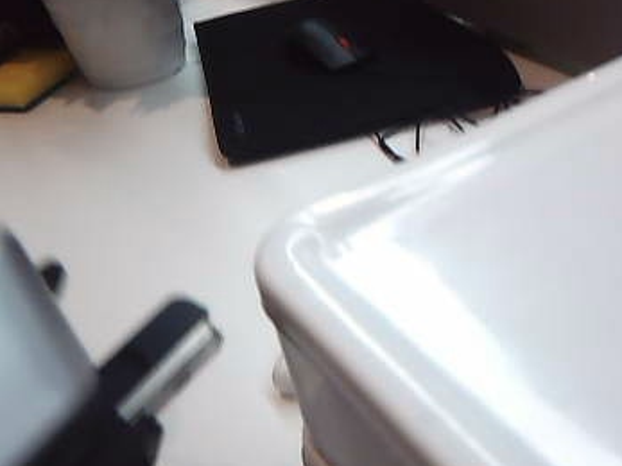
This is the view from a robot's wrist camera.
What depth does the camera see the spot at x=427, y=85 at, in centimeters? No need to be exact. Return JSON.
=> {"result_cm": 77}
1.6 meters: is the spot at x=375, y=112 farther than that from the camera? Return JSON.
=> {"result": false}
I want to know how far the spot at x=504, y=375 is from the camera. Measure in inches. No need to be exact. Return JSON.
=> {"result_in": 5}
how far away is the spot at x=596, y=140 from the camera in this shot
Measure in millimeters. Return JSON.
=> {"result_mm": 177}
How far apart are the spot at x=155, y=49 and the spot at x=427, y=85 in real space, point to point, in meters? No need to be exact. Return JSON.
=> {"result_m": 0.33}
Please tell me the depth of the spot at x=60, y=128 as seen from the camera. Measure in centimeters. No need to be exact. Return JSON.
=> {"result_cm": 88}
